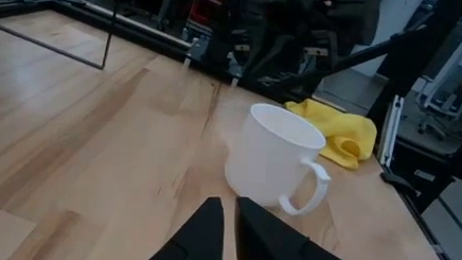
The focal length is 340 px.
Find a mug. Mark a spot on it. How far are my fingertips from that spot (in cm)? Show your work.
Where the fingertips would meet: at (232, 216), depth ≈ 11.0 cm
Mug: at (274, 160), depth ≈ 34.2 cm
Ahead = object depth - fingertip depth = 34.2 - 11.0 = 23.2 cm
Right of the fingertips ≈ 6.4 cm
Down from the fingertips ≈ -1.5 cm
Distance = √(ahead² + right² + down²) = √(23.2² + 6.4² + (-1.5)²) = 24.1 cm
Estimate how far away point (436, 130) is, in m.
4.527
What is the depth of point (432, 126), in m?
4.571
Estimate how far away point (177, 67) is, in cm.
69.7
